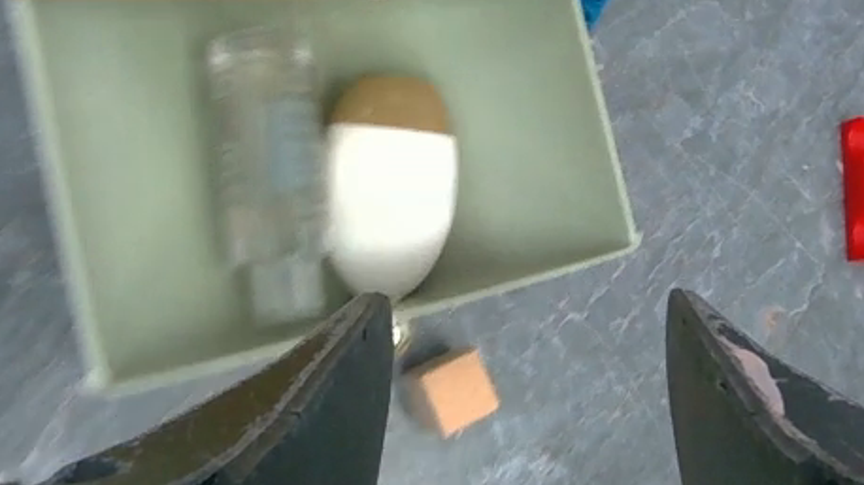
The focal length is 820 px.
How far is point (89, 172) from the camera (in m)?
0.279
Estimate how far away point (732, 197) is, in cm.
49.8
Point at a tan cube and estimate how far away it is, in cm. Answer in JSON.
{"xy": [449, 384], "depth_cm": 36.5}
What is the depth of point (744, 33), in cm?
52.8
